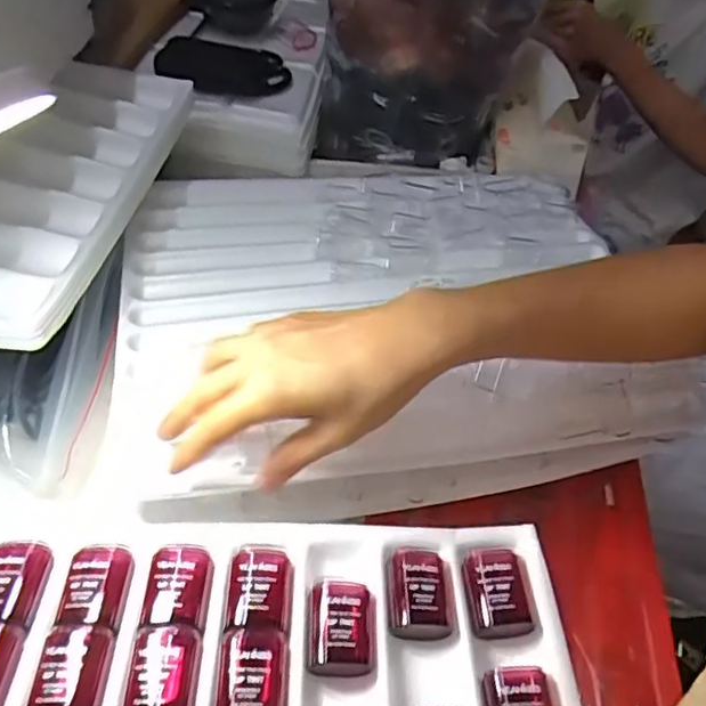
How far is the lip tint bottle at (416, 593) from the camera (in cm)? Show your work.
Opposite edges: (420, 548), (420, 640)
Physical span ≈ 4.9 cm
Span in the image = 640 − 548 = 92 px
Focal length ≈ 670 px
Depth = focal length × physical span / span in the image = 670 × 4.9 / 92 = 35.7 cm
